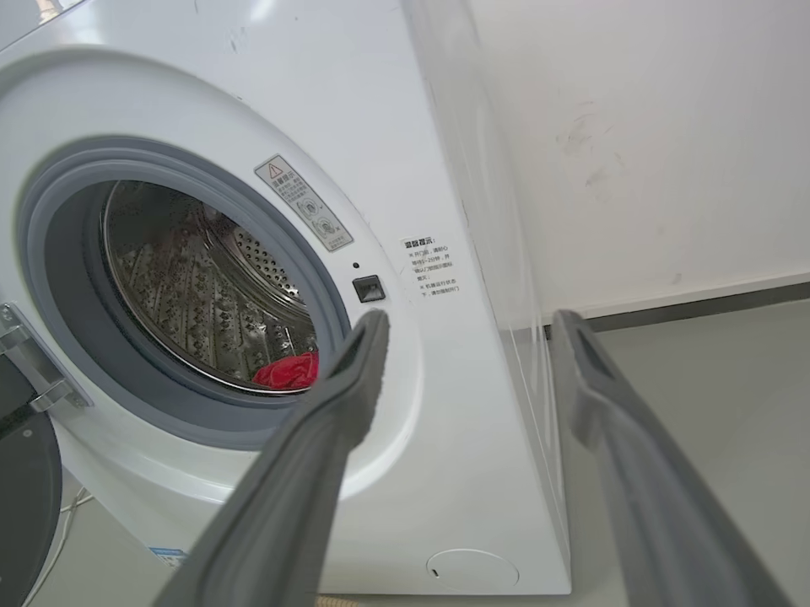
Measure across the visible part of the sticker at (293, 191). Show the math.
Real span ≈ 8.3 cm
Edges: (266, 162), (344, 245)
Span in the image = √((344 - 266)² + (245 - 162)²) = 114 px
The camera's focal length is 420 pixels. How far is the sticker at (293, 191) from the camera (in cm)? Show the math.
Distance = focal length × real span / span in the image = 420 × 8.3 / 114 = 30.6 cm
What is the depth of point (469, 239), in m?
0.302
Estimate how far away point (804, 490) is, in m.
0.571
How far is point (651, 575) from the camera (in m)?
0.061
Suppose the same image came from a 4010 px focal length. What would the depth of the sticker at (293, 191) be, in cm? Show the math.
Distance = focal length × real span / span in the image = 4010 × 8.3 / 114 = 292.0 cm
